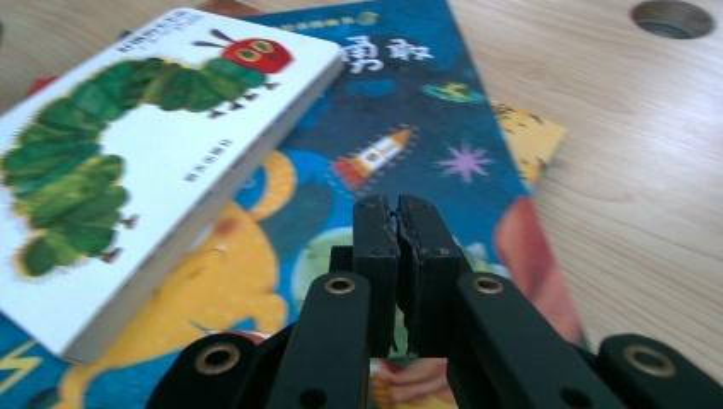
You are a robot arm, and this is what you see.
Prompt: Need to know how much deeper pixel x=391, y=23 is than pixel x=135, y=99.
Response: about 39 millimetres

Prompt: Compare pixel x=103, y=96 with pixel x=510, y=91: which one is closer to the camera?
Response: pixel x=103, y=96

Prompt: How far away from the viewer does pixel x=23, y=113 sit?
Response: about 187 millimetres

Prompt: What's the camera's distance to pixel x=488, y=300?
Response: about 64 millimetres

Prompt: Estimate the distance from the camera to pixel x=665, y=309.
Response: about 148 millimetres

Prompt: Measure pixel x=488, y=300 to pixel x=391, y=23, straight line.
Response: about 207 millimetres

